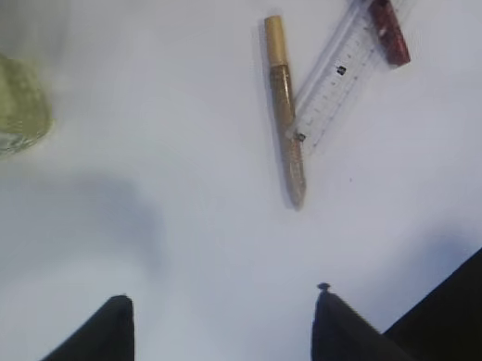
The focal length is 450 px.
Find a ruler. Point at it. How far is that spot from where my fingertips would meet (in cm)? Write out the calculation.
Where the fingertips would meet: at (223, 327), depth ≈ 12.0 cm
Ruler: at (351, 55), depth ≈ 31.1 cm
Ahead = object depth - fingertip depth = 31.1 - 12.0 = 19.1 cm
Right of the fingertips ≈ 9.0 cm
Down from the fingertips ≈ -13.5 cm
Total distance = sqrt(ahead^2 + right^2 + down^2) = sqrt(19.1^2 + 9.0^2 + (-13.5)^2) = 25.1 cm
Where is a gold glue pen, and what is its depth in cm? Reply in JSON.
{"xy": [284, 105], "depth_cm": 30.4}
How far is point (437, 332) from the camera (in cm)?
36.0
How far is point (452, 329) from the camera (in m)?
0.36
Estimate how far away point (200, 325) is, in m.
0.33
